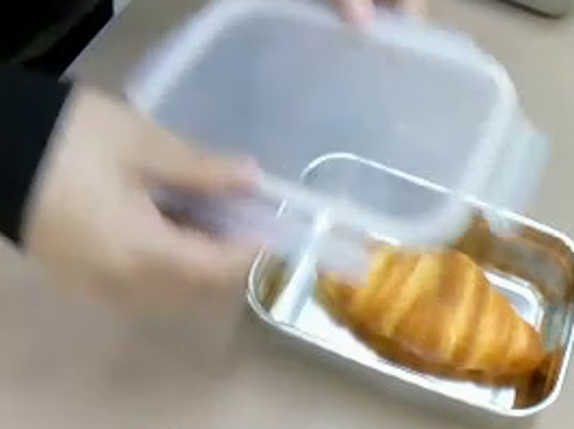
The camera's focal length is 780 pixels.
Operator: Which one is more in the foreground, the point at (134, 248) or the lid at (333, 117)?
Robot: The point at (134, 248).
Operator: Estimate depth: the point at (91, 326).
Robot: 47 cm.
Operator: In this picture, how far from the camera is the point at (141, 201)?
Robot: 34 cm.
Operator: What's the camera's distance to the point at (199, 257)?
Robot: 34 cm.
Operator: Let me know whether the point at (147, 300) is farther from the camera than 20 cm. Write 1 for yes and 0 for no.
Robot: 1
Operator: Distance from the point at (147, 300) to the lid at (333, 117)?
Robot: 17 cm.
